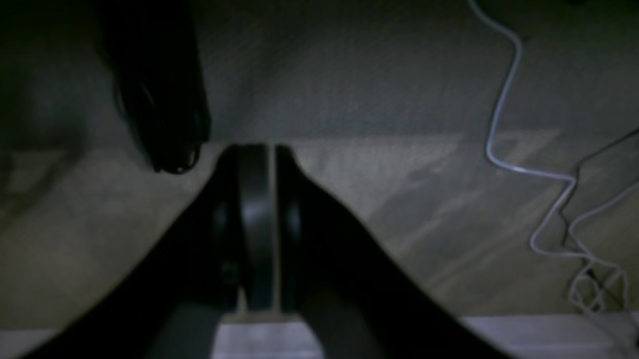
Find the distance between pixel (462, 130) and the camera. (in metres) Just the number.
0.234
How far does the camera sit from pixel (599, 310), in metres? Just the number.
0.354
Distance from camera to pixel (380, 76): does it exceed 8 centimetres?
yes
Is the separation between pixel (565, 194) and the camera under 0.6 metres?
yes
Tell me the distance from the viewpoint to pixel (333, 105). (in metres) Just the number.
0.210
